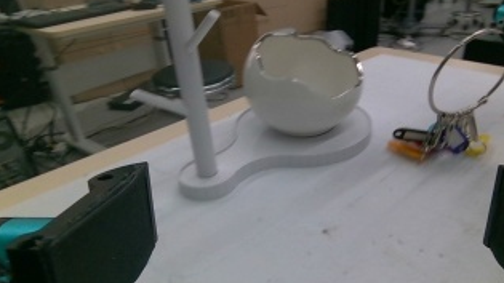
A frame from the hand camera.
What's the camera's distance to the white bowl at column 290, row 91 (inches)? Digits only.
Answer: 13.5
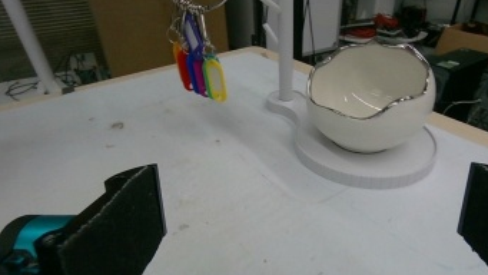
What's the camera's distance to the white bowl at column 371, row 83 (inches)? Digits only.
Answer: 14.7
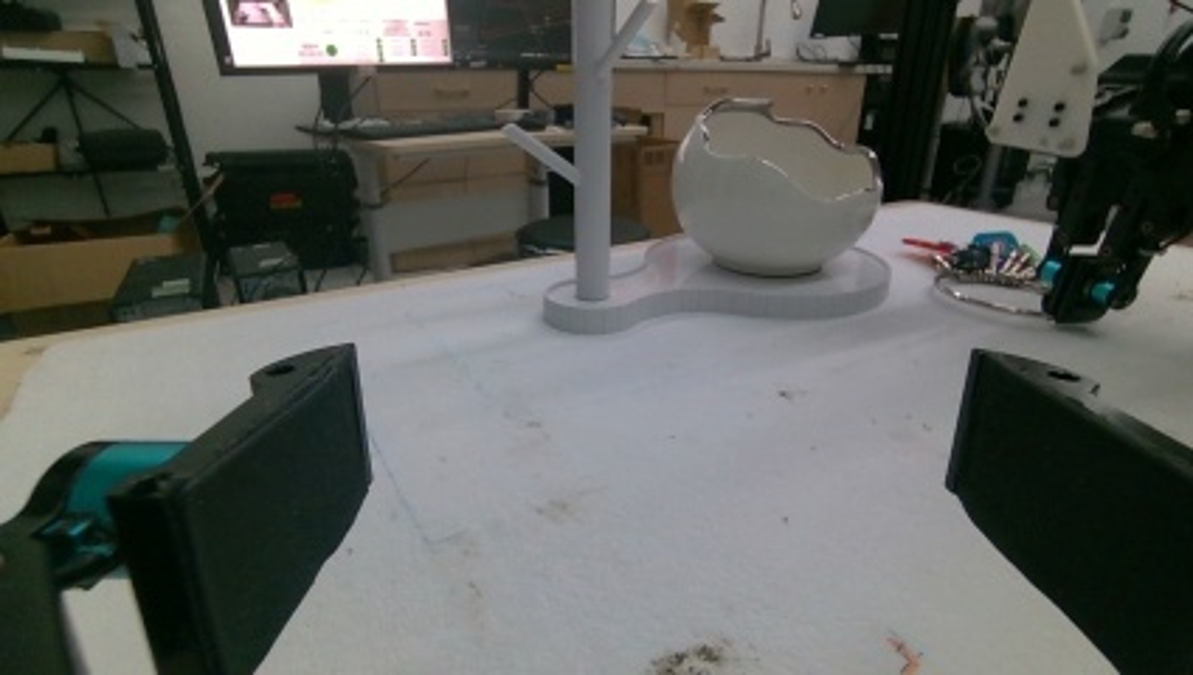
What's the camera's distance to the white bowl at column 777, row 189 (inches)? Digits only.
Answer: 14.0
